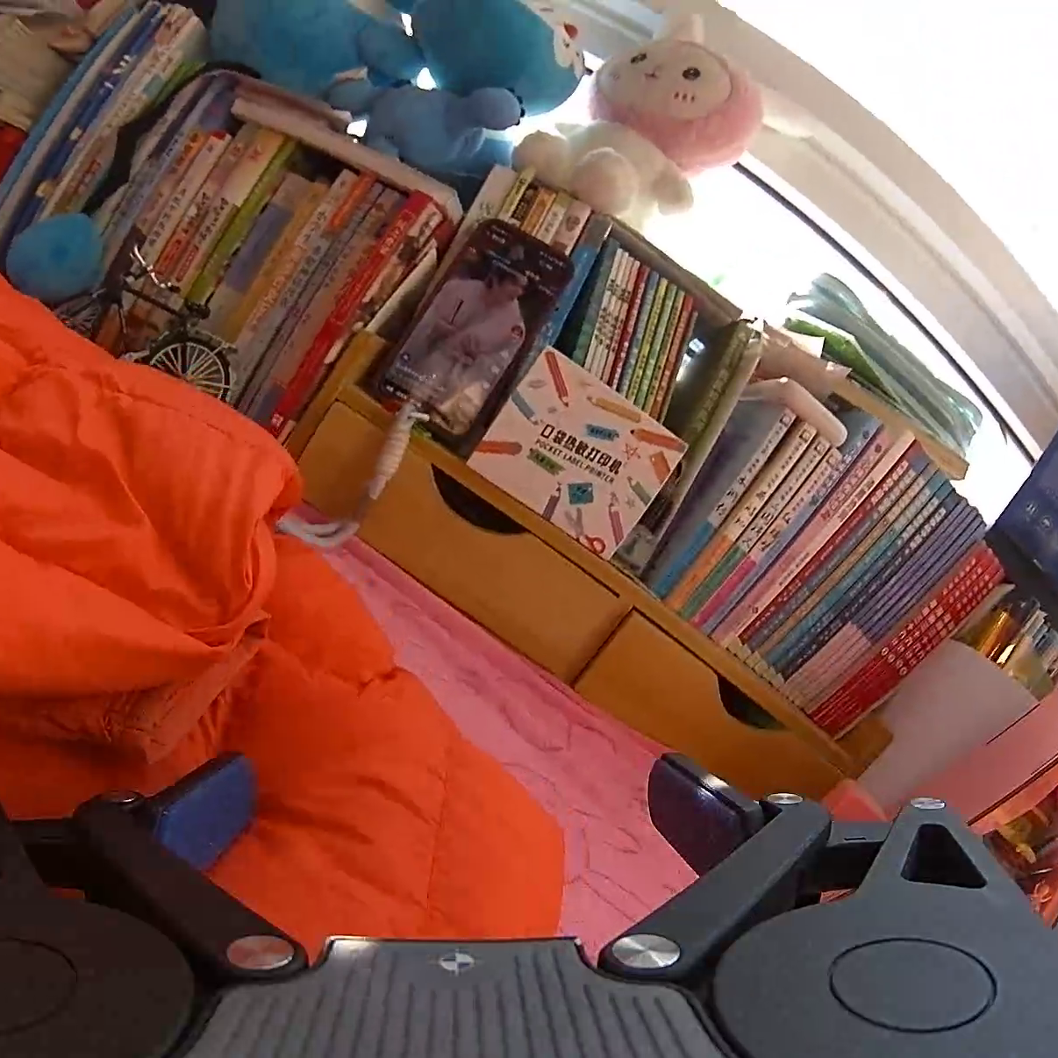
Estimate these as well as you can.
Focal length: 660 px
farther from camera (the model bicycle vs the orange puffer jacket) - the model bicycle
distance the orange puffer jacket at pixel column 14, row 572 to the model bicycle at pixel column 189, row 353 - 37.5 centimetres
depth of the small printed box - 40.1 centimetres
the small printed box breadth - 11.2 centimetres
